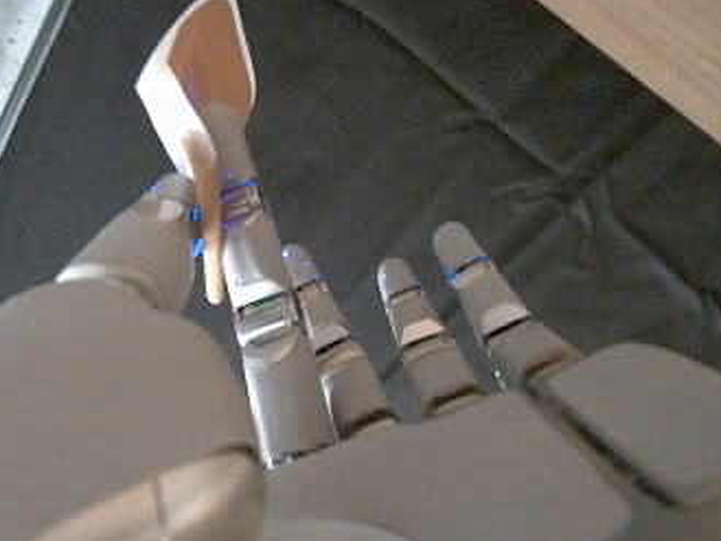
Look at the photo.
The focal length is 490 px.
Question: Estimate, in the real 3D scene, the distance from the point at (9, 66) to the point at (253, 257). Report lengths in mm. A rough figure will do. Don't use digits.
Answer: nine hundred fifty-five millimetres

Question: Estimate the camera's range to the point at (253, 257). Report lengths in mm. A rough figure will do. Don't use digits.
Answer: one hundred eighteen millimetres

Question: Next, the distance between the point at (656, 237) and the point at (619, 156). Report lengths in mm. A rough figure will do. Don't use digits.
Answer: sixty-nine millimetres

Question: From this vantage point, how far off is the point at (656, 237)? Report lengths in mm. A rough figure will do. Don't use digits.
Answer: four hundred twenty-six millimetres

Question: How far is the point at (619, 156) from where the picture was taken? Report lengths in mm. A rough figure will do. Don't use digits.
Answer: four hundred forty-five millimetres

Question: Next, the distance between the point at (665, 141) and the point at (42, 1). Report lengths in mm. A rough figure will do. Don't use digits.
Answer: eight hundred ninety-seven millimetres

